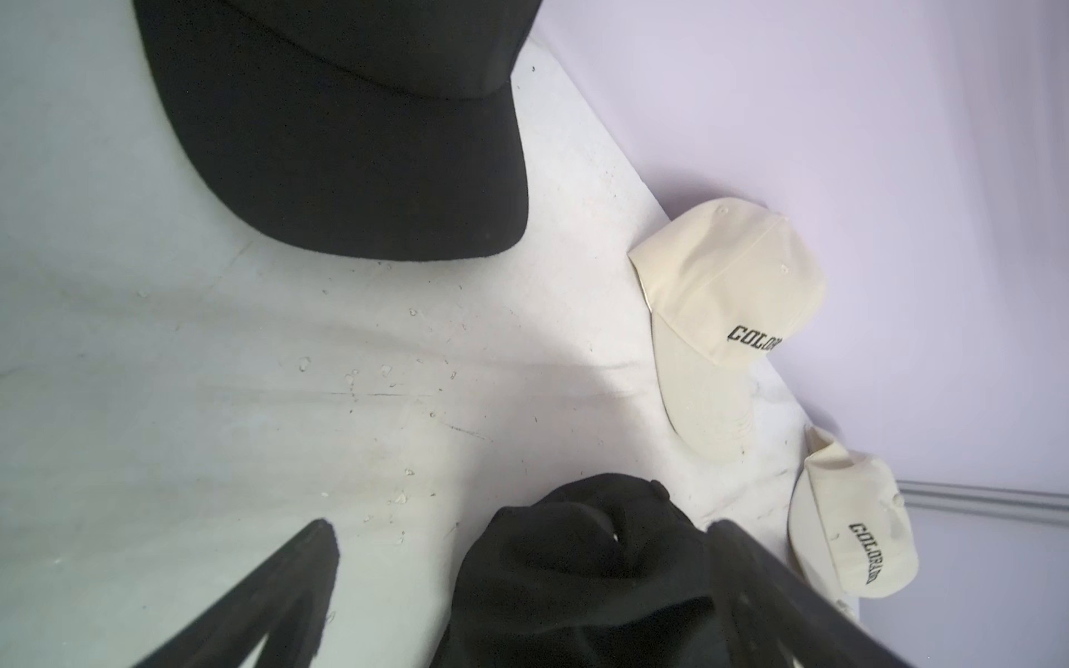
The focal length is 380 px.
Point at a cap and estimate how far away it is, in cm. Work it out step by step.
Pixel: (729, 272)
Endpoints: (653, 346), (817, 308)
Size in pixels = √((817 − 653)² + (346 − 308)²) = 168 px
Actual size ≈ 14.9 cm
Depth = focal length × actual size ÷ size in pixels = 380 × 14.9 ÷ 168 = 33.7 cm
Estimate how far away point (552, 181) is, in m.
0.271
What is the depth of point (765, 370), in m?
0.473
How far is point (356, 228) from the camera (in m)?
0.152
